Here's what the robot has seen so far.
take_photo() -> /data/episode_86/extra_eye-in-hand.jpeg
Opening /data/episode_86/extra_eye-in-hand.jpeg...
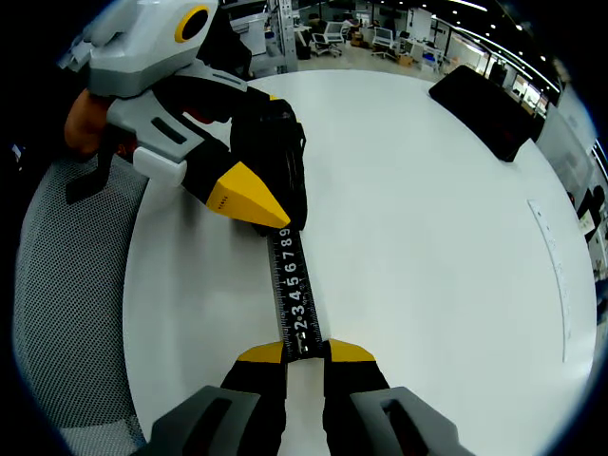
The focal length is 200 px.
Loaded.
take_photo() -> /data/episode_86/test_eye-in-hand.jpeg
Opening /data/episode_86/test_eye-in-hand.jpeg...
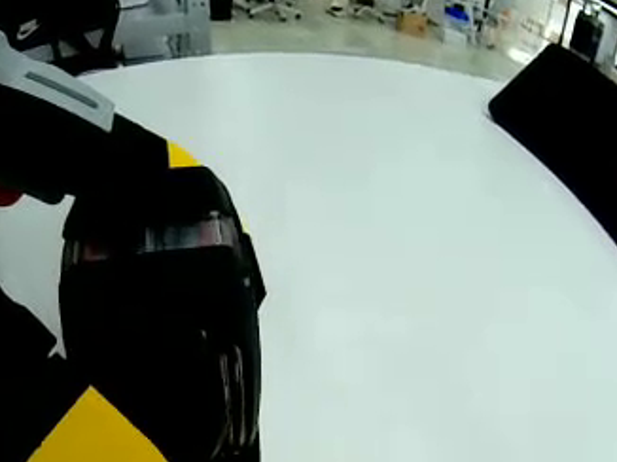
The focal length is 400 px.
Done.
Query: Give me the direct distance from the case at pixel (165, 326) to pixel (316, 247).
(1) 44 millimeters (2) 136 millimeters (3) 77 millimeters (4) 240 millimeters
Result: 2
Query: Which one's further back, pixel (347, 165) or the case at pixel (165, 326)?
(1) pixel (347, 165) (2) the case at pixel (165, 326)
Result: 1
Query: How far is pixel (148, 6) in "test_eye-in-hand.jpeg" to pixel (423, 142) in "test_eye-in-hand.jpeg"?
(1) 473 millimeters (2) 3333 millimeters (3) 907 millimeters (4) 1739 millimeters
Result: 3
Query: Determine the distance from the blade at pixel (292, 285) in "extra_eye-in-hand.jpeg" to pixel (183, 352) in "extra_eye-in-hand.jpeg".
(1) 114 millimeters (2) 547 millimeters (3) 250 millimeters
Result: 1
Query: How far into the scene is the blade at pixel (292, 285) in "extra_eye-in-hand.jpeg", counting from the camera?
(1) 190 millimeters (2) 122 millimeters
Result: 2
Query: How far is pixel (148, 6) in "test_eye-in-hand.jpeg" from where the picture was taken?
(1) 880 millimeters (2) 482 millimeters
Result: 1
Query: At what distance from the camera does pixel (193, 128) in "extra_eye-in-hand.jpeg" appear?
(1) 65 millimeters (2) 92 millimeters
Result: 2
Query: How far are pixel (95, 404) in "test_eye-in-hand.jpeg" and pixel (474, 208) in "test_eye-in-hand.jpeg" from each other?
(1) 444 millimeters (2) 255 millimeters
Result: 2
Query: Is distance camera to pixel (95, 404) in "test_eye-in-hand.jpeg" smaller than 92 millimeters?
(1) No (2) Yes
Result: 2
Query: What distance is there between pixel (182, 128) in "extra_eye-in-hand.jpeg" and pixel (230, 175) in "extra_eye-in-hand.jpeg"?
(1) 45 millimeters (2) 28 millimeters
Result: 1
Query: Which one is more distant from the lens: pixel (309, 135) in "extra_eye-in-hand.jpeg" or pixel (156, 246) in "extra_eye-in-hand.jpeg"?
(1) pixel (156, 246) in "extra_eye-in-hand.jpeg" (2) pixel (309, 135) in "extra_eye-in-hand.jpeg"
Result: 2
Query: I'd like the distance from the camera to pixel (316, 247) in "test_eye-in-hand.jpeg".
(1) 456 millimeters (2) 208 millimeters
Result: 2
